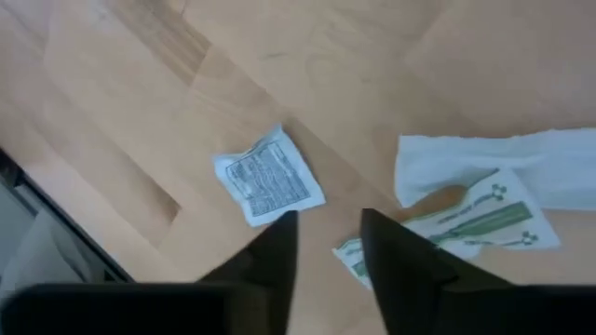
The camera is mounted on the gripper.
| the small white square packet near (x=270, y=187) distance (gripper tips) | 2.1 in. |
